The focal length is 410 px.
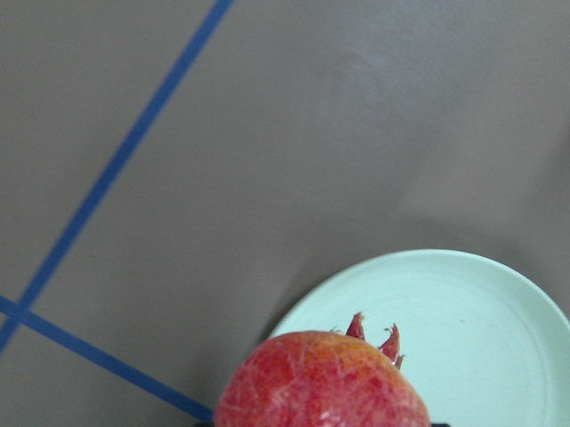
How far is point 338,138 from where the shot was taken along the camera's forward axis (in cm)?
28.6

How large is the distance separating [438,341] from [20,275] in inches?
11.30

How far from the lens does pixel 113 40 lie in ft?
0.907

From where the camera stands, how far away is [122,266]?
0.910ft

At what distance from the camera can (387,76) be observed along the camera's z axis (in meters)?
0.288

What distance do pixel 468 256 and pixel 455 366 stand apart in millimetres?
79

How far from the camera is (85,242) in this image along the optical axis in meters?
0.276

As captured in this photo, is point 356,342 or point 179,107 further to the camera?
point 179,107

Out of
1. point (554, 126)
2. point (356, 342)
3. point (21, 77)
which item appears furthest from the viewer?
point (554, 126)

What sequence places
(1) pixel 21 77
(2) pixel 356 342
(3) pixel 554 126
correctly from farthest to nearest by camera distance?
(3) pixel 554 126
(1) pixel 21 77
(2) pixel 356 342

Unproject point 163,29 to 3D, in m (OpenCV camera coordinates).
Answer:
(-0.083, -0.124, 0.279)

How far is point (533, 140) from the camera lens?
0.971 feet

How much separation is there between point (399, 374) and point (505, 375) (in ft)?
0.623

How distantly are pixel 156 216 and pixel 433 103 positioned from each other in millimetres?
208

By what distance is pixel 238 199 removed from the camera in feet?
0.925

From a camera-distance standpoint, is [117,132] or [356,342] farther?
[117,132]

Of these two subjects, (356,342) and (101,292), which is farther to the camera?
(101,292)

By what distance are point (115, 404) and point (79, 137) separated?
0.182m

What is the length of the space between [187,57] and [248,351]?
20.7 centimetres

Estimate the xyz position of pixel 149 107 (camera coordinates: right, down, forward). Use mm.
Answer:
(-92, -71, 278)

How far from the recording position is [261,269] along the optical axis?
0.284 m

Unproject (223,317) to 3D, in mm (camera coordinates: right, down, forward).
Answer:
(-43, 72, 283)

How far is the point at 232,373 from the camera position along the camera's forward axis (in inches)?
11.18
